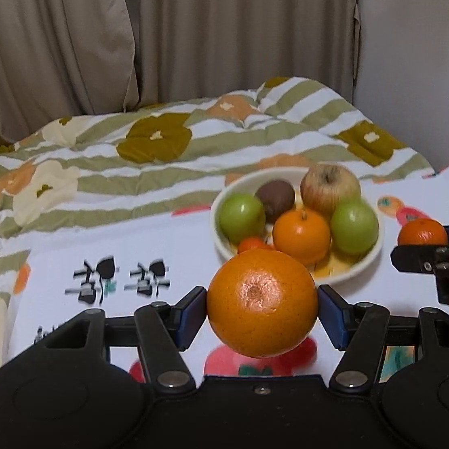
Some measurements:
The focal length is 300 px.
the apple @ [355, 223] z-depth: 29 centimetres
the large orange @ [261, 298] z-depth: 13 centimetres
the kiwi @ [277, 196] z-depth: 36 centimetres
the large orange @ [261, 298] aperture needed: 5 centimetres
